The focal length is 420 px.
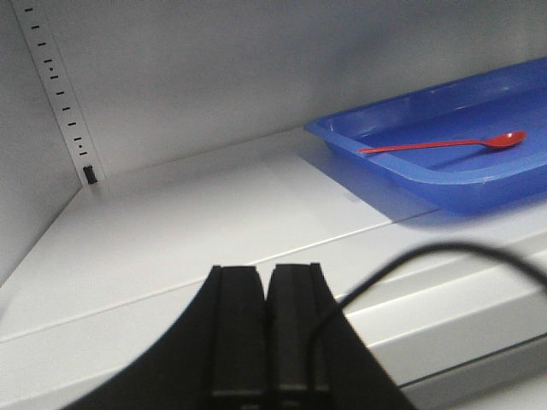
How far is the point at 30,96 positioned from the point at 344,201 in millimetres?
357

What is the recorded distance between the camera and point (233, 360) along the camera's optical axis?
0.078 metres

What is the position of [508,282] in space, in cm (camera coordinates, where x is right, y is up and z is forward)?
(10.3, -4.1, 18.1)

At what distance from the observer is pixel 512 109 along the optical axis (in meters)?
0.412

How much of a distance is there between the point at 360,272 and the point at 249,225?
0.107 metres

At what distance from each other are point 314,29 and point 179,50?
0.585 feet

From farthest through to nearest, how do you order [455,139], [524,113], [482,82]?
[482,82] > [524,113] > [455,139]

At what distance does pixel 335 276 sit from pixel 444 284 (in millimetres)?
49

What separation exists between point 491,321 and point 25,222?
34.8cm

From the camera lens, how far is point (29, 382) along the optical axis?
0.182 metres

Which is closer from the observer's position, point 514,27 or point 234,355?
point 234,355

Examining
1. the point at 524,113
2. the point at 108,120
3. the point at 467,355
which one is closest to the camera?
the point at 467,355

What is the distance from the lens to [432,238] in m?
0.224

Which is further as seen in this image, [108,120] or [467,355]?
[108,120]

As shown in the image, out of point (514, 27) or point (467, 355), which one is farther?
point (514, 27)

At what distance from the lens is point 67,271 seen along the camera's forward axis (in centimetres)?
28.9

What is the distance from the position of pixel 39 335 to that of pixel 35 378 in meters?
0.038

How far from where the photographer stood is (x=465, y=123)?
1.329 feet

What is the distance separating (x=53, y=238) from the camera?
1.188 feet

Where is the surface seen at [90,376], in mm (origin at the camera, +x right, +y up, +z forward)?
(-74, -80, 178)

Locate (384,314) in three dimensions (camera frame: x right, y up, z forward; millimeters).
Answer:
(50, -54, 179)

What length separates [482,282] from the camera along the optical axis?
18.4 cm

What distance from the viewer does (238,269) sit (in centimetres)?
11.3
